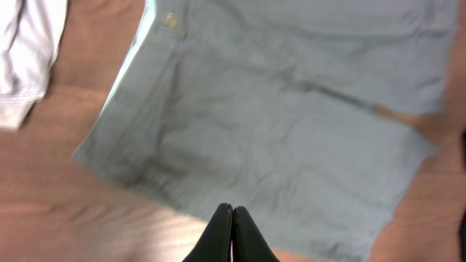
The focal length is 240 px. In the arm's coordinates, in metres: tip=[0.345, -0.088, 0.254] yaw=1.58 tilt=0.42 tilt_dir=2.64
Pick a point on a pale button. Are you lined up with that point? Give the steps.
Pale button: pixel (170, 20)
Spot straight below the gripper: (195, 138)
Error right in the image: about -0.034 m
Error up in the image: about 0.164 m
Image right, in the arm's axes = (cos(yaw), sin(yaw)) = (cos(1.58), sin(1.58)) = (-0.009, 1.000)
Image up, in the arm's axes = (-sin(yaw), cos(yaw)) = (-1.000, -0.009)
Move = error right * image right + error up * image up = -0.034 * (-0.009, 1.000) + 0.164 * (-1.000, -0.009) = (-0.164, -0.035) m
Goal = tip + move = (0.345, -0.088) + (-0.164, -0.035) = (0.181, -0.123) m
Length of the move = sqrt((-0.164)^2 + (-0.035)^2) = 0.168 m
Lined up (within 0.02 m)? 0.168 >= 0.02, so no
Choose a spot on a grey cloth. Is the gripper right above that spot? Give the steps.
Grey cloth: pixel (212, 134)
Spot straight below the gripper: (195, 138)
Error right in the image: about 0.026 m
Error up in the image: about 0.006 m
Image right, in the arm's axes = (cos(yaw), sin(yaw)) = (cos(1.58), sin(1.58)) = (-0.009, 1.000)
Image up, in the arm's axes = (-sin(yaw), cos(yaw)) = (-1.000, -0.009)
Move = error right * image right + error up * image up = 0.026 * (-0.009, 1.000) + 0.006 * (-1.000, -0.009) = (-0.006, 0.026) m
Goal = tip + move = (0.345, -0.088) + (-0.006, 0.026) = (0.339, -0.062) m
Length of the move = sqrt((-0.006)^2 + 0.026^2) = 0.027 m
Lined up (within 0.02 m)? 0.027 >= 0.02, so no
